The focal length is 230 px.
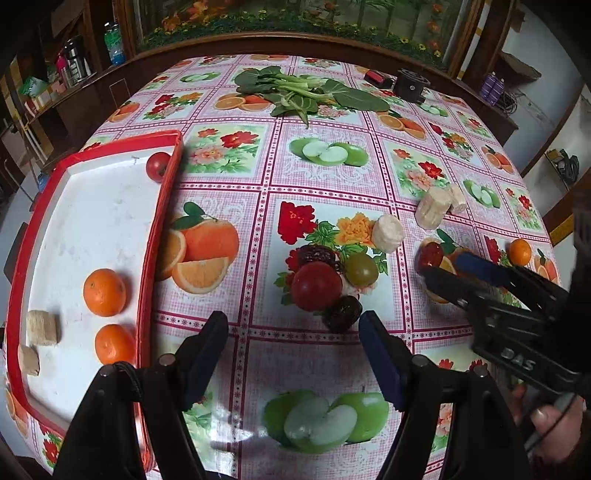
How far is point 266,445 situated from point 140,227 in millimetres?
197

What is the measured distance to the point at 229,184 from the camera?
0.196 m

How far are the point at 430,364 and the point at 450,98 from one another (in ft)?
2.227

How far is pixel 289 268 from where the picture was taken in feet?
0.538

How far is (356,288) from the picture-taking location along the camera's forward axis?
0.530ft

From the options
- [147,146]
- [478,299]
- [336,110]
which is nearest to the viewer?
[478,299]

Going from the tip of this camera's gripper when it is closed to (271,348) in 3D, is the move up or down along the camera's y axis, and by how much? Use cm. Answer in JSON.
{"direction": "down", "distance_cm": 2.7}

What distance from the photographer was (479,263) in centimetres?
14.7

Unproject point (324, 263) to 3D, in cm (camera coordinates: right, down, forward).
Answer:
(2.0, 0.6, 14.0)

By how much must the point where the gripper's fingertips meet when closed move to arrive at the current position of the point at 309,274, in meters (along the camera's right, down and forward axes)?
(0.010, -0.023, 0.005)

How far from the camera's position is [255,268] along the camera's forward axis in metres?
0.162

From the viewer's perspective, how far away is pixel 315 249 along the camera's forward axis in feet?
0.511

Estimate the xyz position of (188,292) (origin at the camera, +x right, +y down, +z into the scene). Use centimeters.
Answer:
(-7.5, 2.8, 15.0)

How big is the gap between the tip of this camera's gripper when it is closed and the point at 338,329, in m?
0.035

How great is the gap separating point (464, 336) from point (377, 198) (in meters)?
0.154

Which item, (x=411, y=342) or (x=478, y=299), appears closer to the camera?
(x=478, y=299)

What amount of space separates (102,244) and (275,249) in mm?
161

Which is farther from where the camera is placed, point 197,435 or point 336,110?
point 336,110

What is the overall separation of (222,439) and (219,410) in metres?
0.023

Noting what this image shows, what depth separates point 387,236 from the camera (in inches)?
6.25

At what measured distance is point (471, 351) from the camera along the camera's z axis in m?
0.142

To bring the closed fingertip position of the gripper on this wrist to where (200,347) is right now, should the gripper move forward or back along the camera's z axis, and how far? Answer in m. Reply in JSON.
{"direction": "back", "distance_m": 0.048}

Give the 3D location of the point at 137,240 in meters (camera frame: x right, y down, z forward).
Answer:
(-0.132, -0.012, 0.160)

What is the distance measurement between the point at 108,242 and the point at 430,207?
0.292 meters

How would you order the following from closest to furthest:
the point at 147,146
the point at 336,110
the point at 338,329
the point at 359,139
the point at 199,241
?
the point at 338,329
the point at 199,241
the point at 147,146
the point at 359,139
the point at 336,110

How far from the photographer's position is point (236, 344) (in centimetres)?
13.8

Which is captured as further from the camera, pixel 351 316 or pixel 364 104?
pixel 364 104
